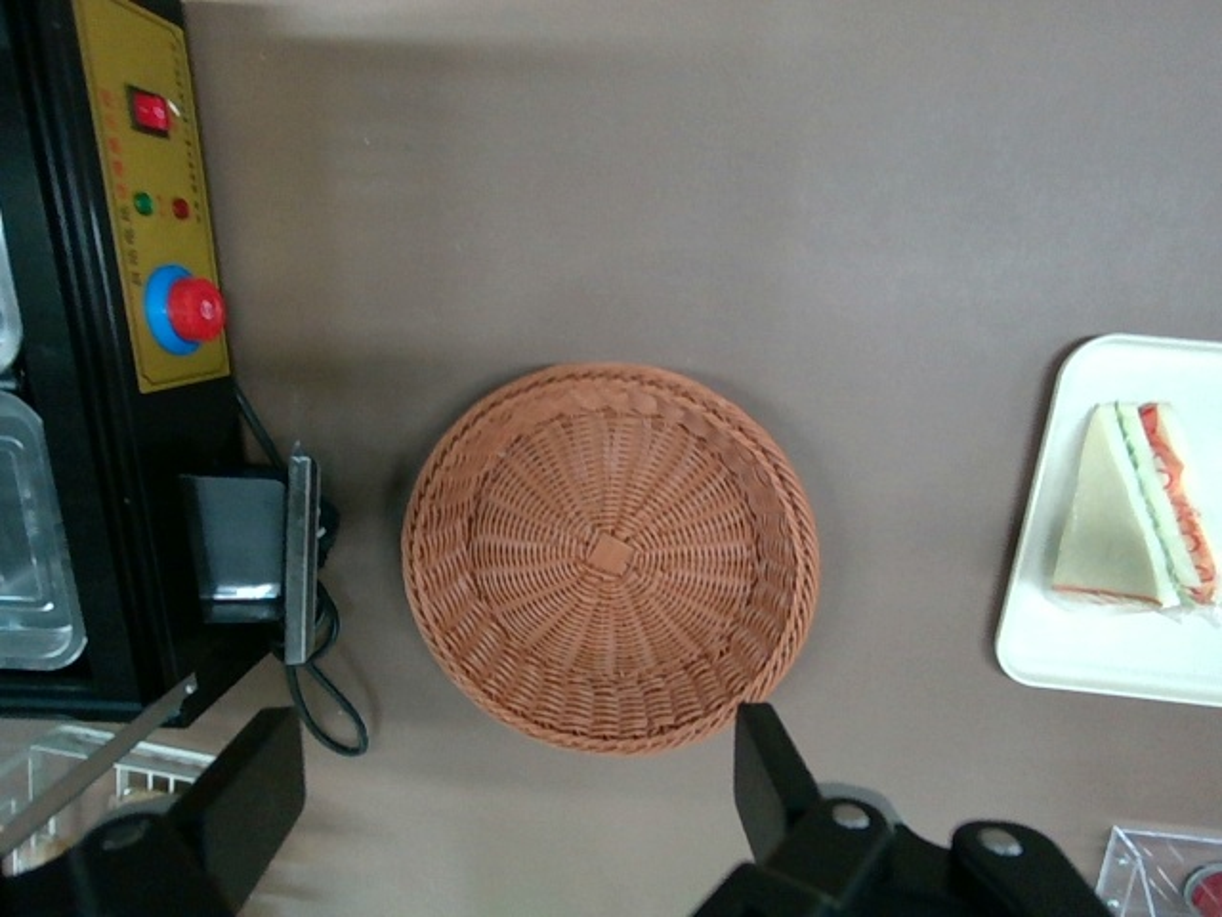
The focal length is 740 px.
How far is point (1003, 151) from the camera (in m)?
0.48
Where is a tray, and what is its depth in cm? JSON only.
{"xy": [1138, 654], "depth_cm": 55.6}
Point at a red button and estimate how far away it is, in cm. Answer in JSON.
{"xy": [197, 304], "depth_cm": 47.4}
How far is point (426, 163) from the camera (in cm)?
51.2
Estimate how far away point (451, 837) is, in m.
0.65
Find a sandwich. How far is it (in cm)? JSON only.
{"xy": [1135, 539], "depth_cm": 46.8}
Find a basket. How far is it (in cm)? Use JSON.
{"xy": [613, 545], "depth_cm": 55.6}
